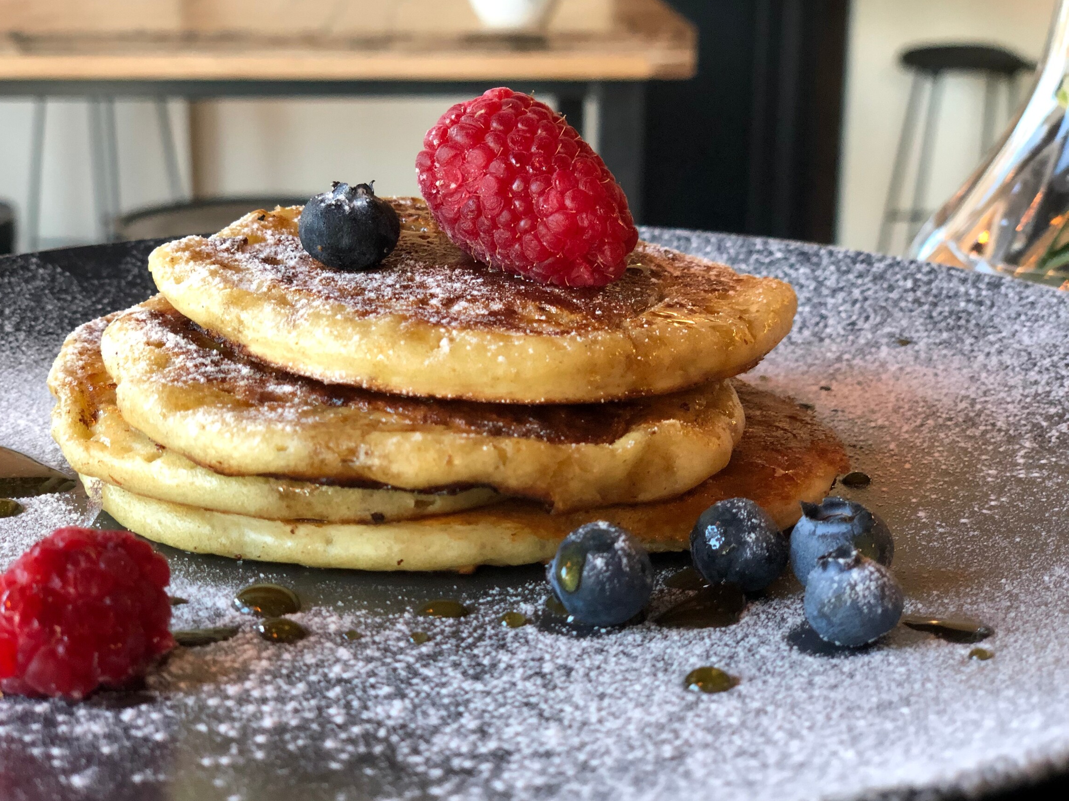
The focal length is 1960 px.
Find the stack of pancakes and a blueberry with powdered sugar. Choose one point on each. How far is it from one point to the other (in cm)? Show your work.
Stack of pancakes: at (426, 402), depth ≈ 27.2 cm
Blueberry with powdered sugar: at (837, 533), depth ≈ 26.0 cm
Gap across the image ≈ 5.7 cm
Depth gap = 27.2 − 26.0 = 1.2 cm
Total distance = √(gap across the image² + depth gap²) = √(5.7² + 1.2²) = 5.8 cm
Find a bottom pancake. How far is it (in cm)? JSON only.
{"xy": [516, 527], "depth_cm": 27.2}
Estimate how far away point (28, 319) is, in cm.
36.2
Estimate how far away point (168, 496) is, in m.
0.277
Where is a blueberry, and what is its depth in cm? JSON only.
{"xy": [601, 575], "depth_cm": 24.9}
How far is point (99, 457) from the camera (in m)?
0.283
